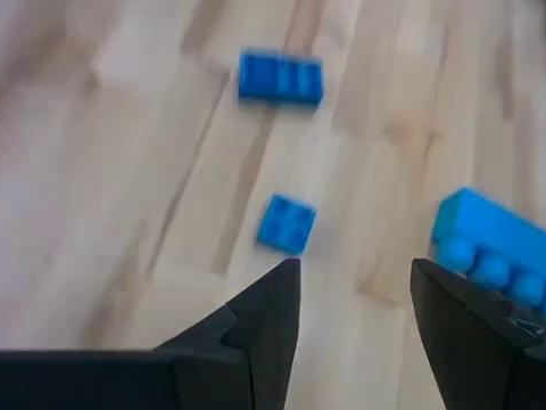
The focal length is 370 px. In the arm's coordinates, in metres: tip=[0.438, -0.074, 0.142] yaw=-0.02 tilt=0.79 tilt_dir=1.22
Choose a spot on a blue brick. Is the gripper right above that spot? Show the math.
Blue brick: at (281, 79)
Going straight down, the gripper lands at: (270, 318)
Error right in the picture ≈ -0.006 m (measured parallel to the ground, though from here the point appears right of the landing spot)
Error up in the picture ≈ 0.169 m
Picture right, in the arm's axes = (cos(yaw), sin(yaw)) = (cos(-0.02), sin(-0.02)) = (1.000, -0.020)
Picture up, in the arm's axes = (-sin(yaw), cos(yaw)) = (0.020, 1.000)
Move = error right * picture right + error up * picture up = -0.006 * (1.000, -0.020) + 0.169 * (0.020, 1.000) = (-0.003, 0.169) m
New position = tip + move = (0.438, -0.074) + (-0.003, 0.169) = (0.435, 0.095) m
Length of the move = sqrt((-0.003)^2 + 0.169^2) = 0.169 m
Lined up (within 0.02 m)? 0.169 >= 0.02, so no
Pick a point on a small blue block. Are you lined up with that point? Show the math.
Small blue block: at (283, 232)
Going straight down, the gripper lands at: (270, 318)
Error right in the picture ≈ 0.002 m
Error up in the picture ≈ 0.051 m
Picture right, in the arm's axes = (cos(yaw), sin(yaw)) = (cos(-0.02), sin(-0.02)) = (1.000, -0.020)
Picture up, in the arm's axes = (-sin(yaw), cos(yaw)) = (0.020, 1.000)
Move = error right * picture right + error up * picture up = 0.002 * (1.000, -0.020) + 0.051 * (0.020, 1.000) = (0.003, 0.051) m
New position = tip + move = (0.438, -0.074) + (0.003, 0.051) = (0.441, -0.023) m
Length of the move = sqrt(0.003^2 + 0.051^2) = 0.051 m
Lined up (within 0.02 m)? 0.051 >= 0.02, so no
